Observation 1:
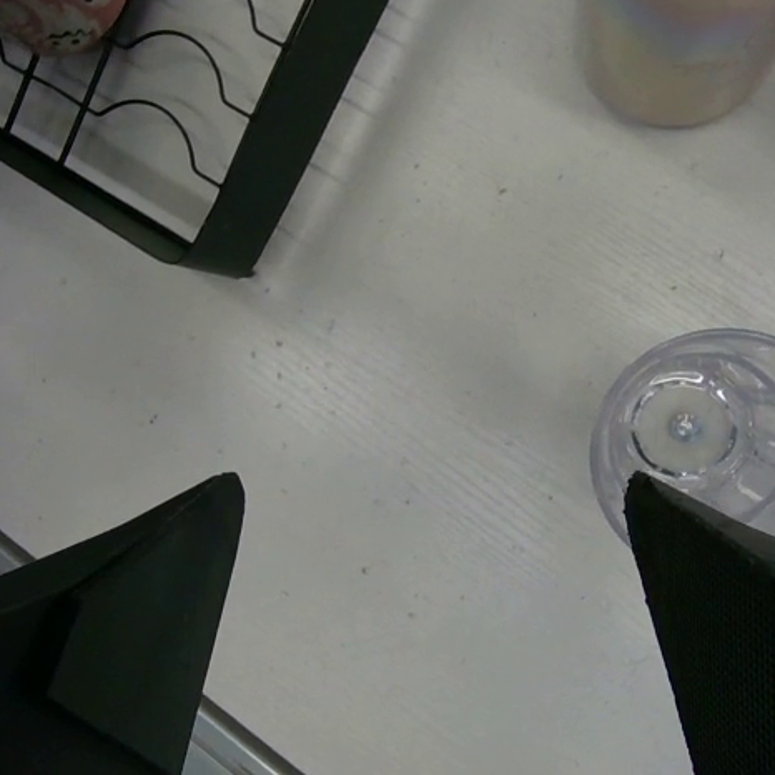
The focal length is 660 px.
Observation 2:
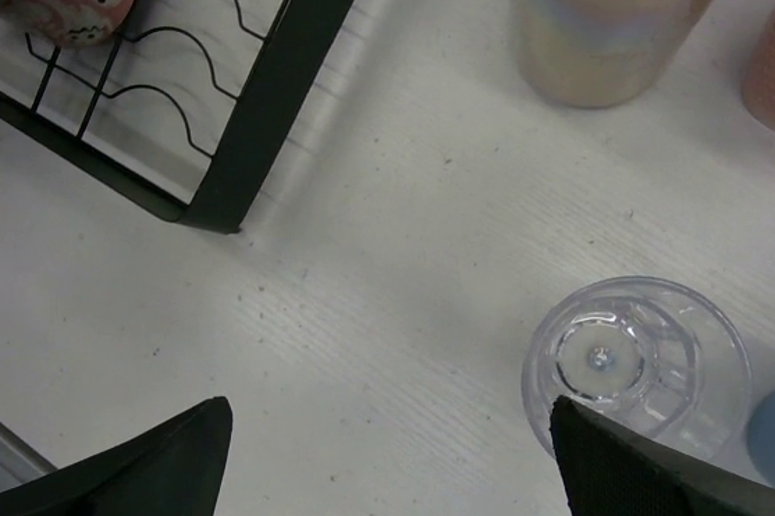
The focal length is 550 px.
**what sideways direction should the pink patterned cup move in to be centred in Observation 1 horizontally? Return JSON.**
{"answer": "right"}

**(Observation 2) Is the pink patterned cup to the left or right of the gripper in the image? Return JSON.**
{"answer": "left"}

